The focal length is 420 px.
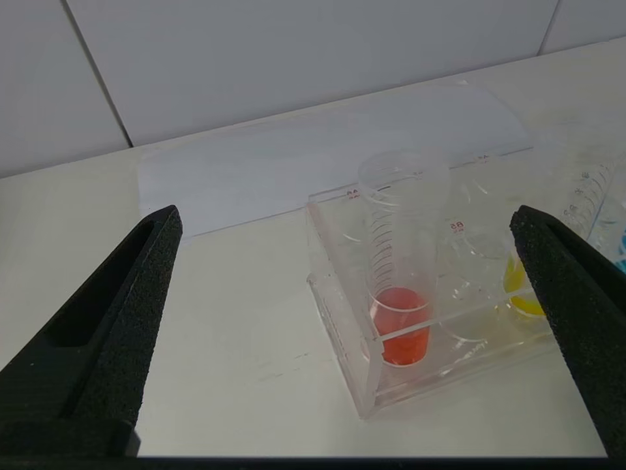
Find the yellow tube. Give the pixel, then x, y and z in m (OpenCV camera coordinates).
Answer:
[518,294], at (0.099, 0.029, 0.202)

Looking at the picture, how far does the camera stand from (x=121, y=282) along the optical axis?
9.0cm

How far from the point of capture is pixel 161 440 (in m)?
0.211

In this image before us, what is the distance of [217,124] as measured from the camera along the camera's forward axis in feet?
1.216

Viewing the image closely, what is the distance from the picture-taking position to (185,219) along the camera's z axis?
0.987 ft

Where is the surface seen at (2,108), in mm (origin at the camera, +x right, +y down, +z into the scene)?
(-223, -91, 299)

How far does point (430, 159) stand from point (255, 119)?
0.507ft

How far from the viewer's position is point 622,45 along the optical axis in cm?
42.5

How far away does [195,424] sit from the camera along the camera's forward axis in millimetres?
215

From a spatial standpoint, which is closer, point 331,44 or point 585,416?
point 585,416

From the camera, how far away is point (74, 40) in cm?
28.4

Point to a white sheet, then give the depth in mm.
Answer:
(317, 157), 335 mm

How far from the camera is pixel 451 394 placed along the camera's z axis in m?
0.219

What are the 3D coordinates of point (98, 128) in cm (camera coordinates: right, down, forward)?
(-17.3, -8.5, 33.6)

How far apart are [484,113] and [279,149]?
0.181m

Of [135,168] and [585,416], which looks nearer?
[585,416]

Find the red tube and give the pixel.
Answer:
[400, 324]

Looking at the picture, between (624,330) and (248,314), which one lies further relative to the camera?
(248,314)

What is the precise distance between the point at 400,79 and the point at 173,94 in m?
0.206
